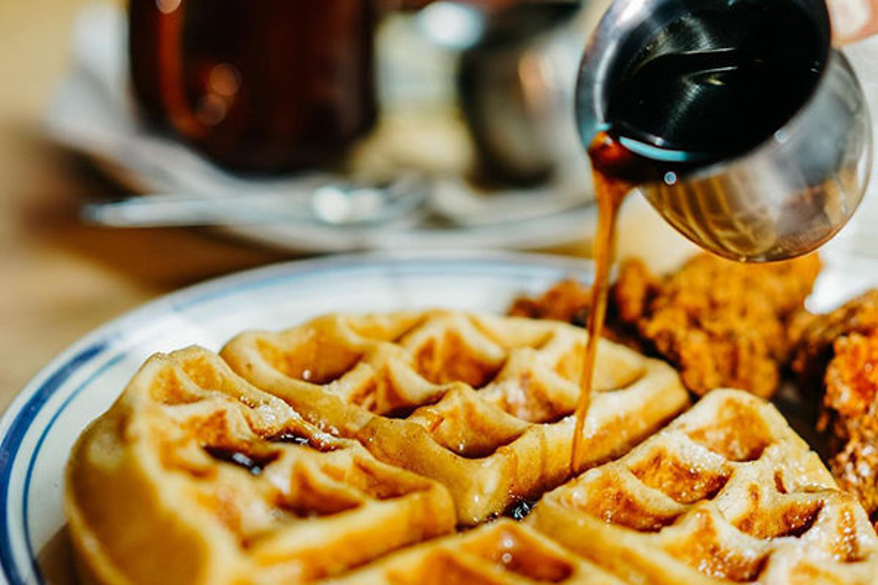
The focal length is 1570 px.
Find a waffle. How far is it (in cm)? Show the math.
Pixel: (463, 395)
Opposite edges: (230, 364), (682, 408)
Span in pixels = sqrt((682 - 230)**2 + (408 - 364)**2) = 454 px
True span ~ 13.2 cm
Distance = focal length * true span / span in pixels = 1570 * 13.2 / 454 = 45.6 cm
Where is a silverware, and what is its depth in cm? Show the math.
Pixel: (271, 206)
Opposite edges: (84, 215), (426, 198)
Span in pixels = sqrt((426 - 84)**2 + (215 - 198)**2) = 342 px
True span ~ 13.5 cm
Distance = focal length * true span / span in pixels = 1570 * 13.5 / 342 = 62.0 cm
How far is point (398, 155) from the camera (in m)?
0.713
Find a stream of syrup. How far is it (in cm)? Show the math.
Pixel: (603, 263)
Opposite edges: (577, 471), (612, 138)
Span in pixels = sqrt((612 - 577)**2 + (471 - 138)**2) = 335 px
True span ~ 9.3 cm
Distance = focal length * true span / span in pixels = 1570 * 9.3 / 335 = 43.6 cm
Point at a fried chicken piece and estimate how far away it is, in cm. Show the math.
Pixel: (717, 318)
Opposite edges: (618, 312), (789, 322)
Span in pixels = sqrt((789 - 618)**2 + (322 - 312)**2) = 171 px
True span ~ 5.5 cm
Distance = focal length * true span / span in pixels = 1570 * 5.5 / 171 = 50.5 cm
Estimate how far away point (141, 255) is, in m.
0.607
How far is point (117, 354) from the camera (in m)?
0.482
